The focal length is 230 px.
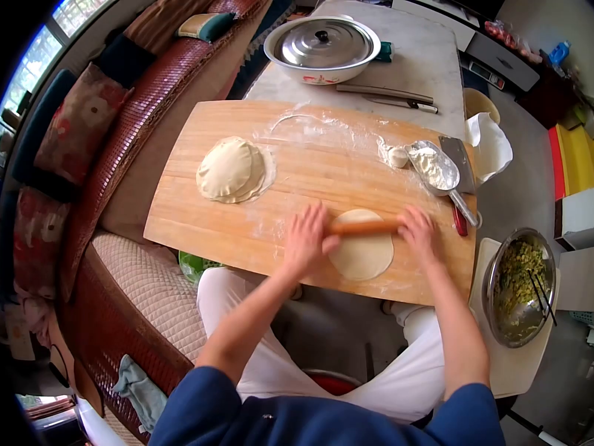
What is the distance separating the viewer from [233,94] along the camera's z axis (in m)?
1.084

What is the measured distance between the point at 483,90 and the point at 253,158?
1747mm

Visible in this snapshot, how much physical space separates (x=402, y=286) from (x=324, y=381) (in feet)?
0.979

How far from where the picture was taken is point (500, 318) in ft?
1.430

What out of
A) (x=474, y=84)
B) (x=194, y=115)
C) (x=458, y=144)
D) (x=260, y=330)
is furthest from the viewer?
(x=474, y=84)

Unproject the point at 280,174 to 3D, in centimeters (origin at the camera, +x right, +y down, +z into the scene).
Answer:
(-4.2, -12.3, 57.7)

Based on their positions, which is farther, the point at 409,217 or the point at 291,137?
the point at 291,137

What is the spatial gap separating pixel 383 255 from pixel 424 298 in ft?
0.488

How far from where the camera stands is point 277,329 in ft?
3.020

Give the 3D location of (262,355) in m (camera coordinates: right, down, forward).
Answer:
(-0.087, 0.298, 0.455)

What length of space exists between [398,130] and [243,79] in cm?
100.9

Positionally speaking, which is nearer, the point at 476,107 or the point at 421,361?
the point at 421,361

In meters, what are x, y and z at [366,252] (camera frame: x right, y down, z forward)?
(0.157, 0.066, 0.497)

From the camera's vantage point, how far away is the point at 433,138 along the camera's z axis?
547 millimetres

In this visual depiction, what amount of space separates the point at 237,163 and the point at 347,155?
0.285 meters

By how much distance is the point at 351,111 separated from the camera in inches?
24.28

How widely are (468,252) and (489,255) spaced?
0.345 ft

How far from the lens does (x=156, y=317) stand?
591 mm

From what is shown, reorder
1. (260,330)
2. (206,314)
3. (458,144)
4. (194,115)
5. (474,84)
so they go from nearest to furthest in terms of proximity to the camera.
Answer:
(260,330) → (206,314) → (458,144) → (194,115) → (474,84)

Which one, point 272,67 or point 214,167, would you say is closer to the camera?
point 214,167

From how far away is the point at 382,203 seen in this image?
0.521m

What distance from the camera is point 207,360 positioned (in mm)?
298

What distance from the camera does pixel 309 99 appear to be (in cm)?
65.7
